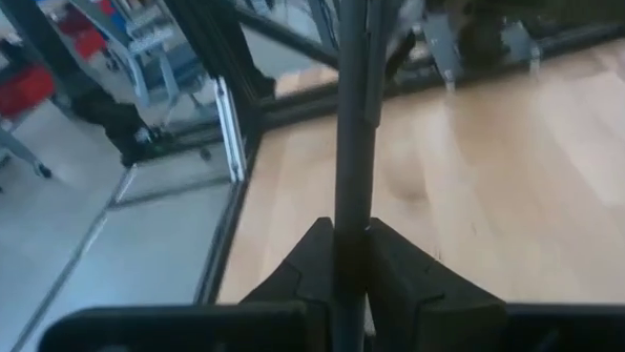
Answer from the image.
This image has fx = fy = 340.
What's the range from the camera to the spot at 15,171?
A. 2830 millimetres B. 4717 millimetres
A
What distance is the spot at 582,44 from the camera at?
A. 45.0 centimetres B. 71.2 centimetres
A
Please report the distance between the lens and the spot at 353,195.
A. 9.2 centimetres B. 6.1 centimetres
A
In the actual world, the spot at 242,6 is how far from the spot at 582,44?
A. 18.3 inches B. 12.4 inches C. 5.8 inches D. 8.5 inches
A
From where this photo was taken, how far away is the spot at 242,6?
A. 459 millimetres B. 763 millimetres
A
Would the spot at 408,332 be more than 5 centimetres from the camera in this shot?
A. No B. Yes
B
